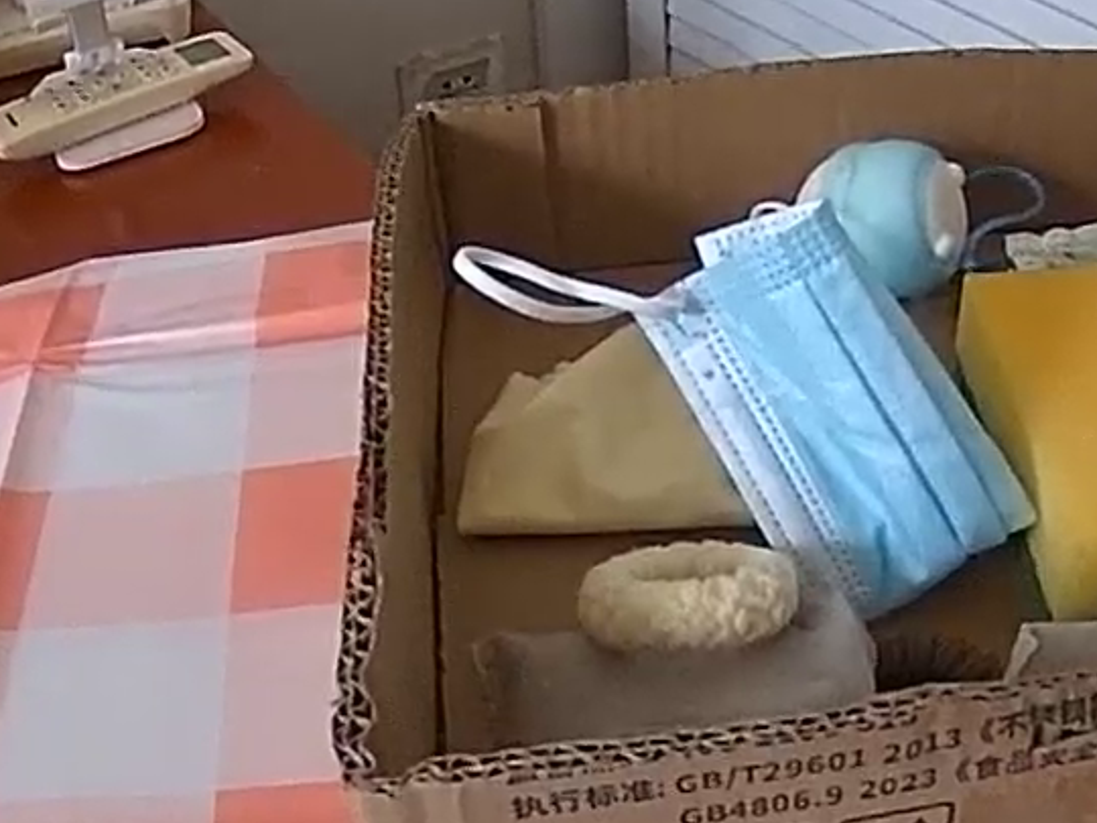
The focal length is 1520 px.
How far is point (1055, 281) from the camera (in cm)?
35.6
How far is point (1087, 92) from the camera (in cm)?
42.3
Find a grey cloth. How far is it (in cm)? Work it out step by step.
Pixel: (559, 687)
Endpoints: (494, 707), (866, 631)
Size in pixels = sqrt((866 - 494)^2 + (707 - 631)^2) = 380 px
True size: about 7.6 cm
Depth = focal length * true size / size in pixels = 1520 * 7.6 / 380 = 30.4 cm
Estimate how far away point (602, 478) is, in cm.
34.1
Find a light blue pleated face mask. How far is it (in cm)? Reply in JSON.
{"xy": [864, 466], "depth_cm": 30.7}
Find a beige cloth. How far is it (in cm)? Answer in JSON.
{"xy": [594, 448], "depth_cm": 34.5}
